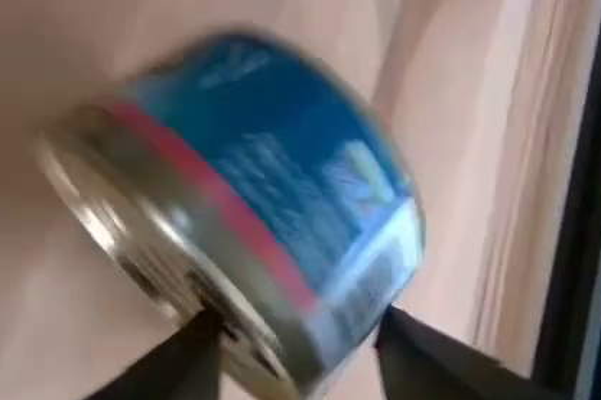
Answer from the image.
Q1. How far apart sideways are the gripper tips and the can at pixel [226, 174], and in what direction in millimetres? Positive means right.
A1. -17

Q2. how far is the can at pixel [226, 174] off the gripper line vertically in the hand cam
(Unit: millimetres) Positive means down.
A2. -40

